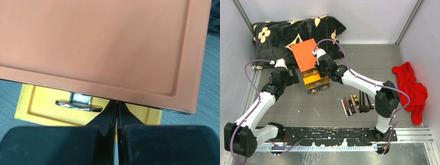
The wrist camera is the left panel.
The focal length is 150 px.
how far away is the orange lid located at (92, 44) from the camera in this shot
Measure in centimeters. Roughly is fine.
10
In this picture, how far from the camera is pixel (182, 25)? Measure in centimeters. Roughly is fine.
9
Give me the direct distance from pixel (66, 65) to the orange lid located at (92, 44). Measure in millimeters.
22
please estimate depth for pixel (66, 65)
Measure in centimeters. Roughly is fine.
10
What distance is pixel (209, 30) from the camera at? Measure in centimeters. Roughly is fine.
30
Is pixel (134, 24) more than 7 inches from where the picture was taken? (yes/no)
no
